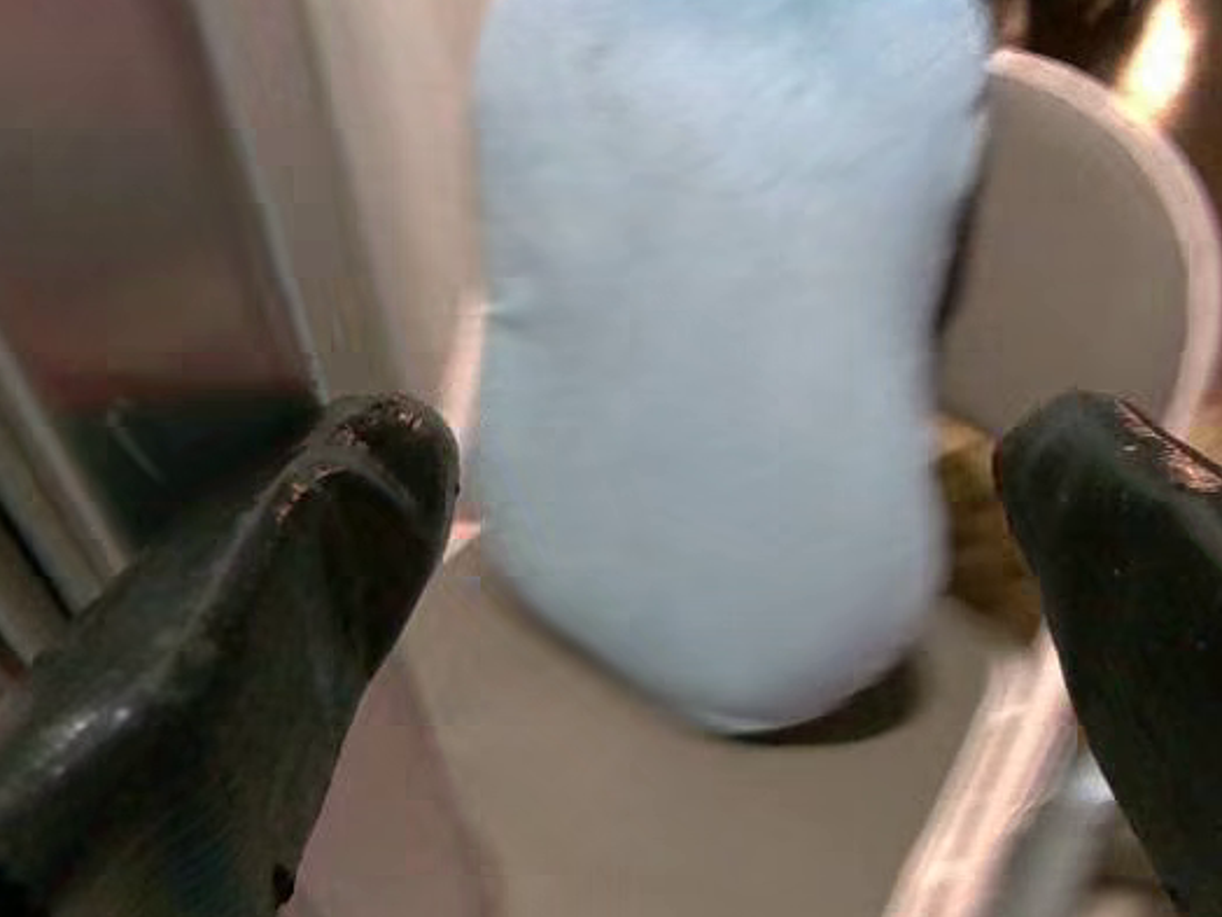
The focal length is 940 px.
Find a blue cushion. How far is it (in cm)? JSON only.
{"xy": [724, 271], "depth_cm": 43.9}
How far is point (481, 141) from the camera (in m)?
0.50
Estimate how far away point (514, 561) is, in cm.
53.9
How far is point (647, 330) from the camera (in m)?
0.47
